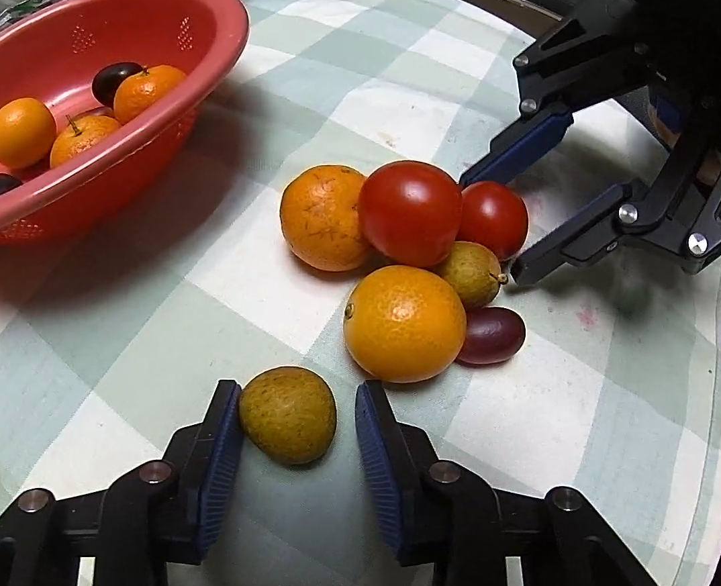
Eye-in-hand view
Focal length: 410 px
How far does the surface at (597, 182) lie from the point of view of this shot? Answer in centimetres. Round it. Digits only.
20
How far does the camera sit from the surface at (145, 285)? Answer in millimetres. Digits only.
135
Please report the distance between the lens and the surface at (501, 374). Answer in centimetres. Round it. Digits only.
14
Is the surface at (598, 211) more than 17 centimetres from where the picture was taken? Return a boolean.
False
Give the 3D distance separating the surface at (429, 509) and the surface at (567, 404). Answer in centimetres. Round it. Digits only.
9
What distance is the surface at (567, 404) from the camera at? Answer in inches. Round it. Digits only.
5
